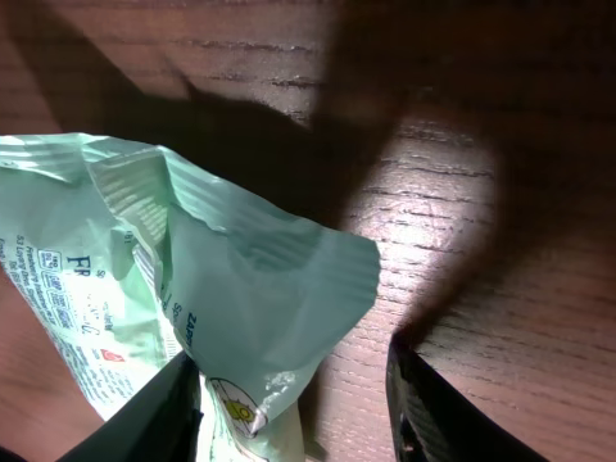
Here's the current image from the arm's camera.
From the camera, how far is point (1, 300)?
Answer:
15.7 cm.
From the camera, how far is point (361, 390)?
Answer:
11.2 cm.
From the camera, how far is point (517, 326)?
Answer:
8.1 cm.
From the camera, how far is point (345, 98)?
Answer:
6.5 cm.
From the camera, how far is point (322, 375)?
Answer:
11.4 cm.
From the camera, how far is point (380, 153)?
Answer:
6.8 cm.
